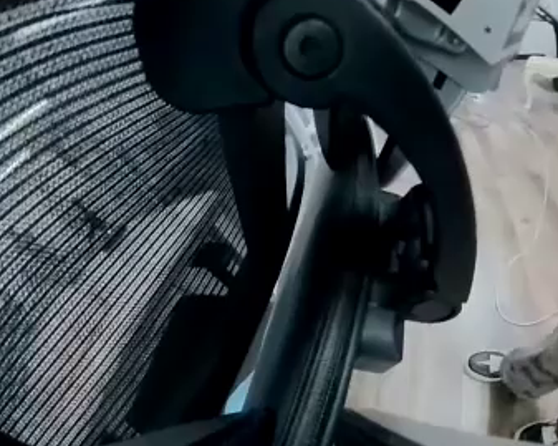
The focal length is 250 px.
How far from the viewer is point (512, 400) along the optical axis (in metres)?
0.466

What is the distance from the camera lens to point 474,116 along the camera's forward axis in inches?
66.83

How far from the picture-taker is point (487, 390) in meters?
0.531

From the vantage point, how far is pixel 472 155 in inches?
54.33

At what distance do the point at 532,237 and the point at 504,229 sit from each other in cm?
13.7

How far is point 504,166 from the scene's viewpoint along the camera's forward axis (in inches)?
47.15

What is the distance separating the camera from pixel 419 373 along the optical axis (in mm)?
679

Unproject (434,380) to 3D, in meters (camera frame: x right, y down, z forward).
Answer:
(0.537, 0.514, 0.640)

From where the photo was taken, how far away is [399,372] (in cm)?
71.6

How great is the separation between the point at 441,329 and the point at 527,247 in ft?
1.887

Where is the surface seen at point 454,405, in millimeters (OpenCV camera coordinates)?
(576, 563, 549)

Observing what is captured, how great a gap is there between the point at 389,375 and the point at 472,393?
30.0 centimetres

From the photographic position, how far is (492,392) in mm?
519

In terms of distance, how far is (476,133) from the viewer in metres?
1.535

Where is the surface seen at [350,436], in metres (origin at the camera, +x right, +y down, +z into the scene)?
(0.024, 0.072, 0.062)
